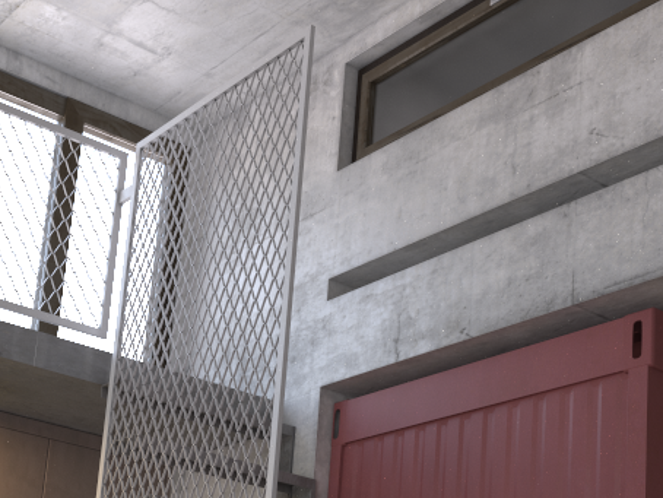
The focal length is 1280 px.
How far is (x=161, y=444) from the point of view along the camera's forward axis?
5.22 m

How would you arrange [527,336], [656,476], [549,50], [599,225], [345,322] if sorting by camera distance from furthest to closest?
[345,322]
[549,50]
[527,336]
[599,225]
[656,476]

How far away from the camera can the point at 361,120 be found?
22.1 ft

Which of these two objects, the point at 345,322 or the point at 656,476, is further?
the point at 345,322

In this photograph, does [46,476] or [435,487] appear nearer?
[435,487]

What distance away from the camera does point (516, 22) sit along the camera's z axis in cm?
601

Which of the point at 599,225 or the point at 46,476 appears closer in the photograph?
the point at 599,225

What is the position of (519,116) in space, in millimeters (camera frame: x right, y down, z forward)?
(794, -546, 5629)

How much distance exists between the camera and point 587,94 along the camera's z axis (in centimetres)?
533

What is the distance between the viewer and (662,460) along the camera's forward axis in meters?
4.64

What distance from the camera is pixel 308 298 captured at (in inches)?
256

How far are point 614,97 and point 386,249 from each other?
136cm

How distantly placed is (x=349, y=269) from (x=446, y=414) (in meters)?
1.05

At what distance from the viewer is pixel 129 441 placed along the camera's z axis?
546 centimetres

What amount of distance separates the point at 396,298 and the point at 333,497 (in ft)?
3.22

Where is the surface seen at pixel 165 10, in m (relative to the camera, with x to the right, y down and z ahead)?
(-0.84, -1.17, 6.82)

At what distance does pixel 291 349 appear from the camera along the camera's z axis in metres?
6.48

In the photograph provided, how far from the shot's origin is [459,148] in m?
5.89

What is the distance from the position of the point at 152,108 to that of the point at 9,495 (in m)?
2.54

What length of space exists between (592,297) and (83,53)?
349 centimetres

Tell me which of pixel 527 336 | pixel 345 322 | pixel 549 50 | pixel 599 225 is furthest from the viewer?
pixel 345 322

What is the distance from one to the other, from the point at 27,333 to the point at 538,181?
7.55ft

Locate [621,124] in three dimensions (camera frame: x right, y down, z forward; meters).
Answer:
(1.12, -0.46, 5.12)
